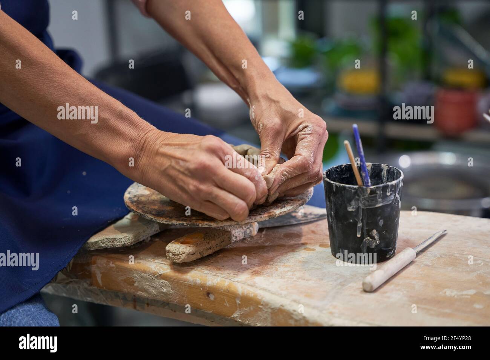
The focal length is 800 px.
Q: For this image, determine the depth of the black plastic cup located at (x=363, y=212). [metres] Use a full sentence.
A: The black plastic cup located at (x=363, y=212) lies at roughly 0.833 m from the camera.
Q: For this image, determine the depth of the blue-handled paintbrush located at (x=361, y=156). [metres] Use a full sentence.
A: The blue-handled paintbrush located at (x=361, y=156) lies at roughly 0.842 m from the camera.
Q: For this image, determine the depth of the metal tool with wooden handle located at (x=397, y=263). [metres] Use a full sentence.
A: The metal tool with wooden handle located at (x=397, y=263) lies at roughly 0.819 m from the camera.
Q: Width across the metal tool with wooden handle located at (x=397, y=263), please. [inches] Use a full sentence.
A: The real width of the metal tool with wooden handle located at (x=397, y=263) is roughly 0.6 in.
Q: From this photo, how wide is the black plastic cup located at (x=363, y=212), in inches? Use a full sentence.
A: Measured across, the black plastic cup located at (x=363, y=212) comes to 3.0 in.
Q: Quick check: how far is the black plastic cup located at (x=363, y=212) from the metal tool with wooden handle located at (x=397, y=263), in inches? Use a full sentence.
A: Between the black plastic cup located at (x=363, y=212) and the metal tool with wooden handle located at (x=397, y=263), the distance is 2.5 in.
